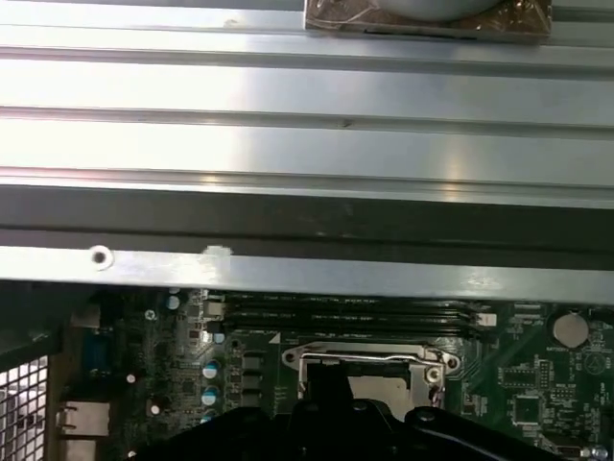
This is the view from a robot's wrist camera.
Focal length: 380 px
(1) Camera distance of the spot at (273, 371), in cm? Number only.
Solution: 21.9
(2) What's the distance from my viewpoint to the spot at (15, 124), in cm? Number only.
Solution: 24.5
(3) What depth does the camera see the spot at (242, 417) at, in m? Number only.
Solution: 0.109
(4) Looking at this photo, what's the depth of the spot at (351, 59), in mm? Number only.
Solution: 250
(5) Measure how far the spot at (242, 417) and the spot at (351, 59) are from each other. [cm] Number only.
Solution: 22.5
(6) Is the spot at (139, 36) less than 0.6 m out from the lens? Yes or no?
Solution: yes
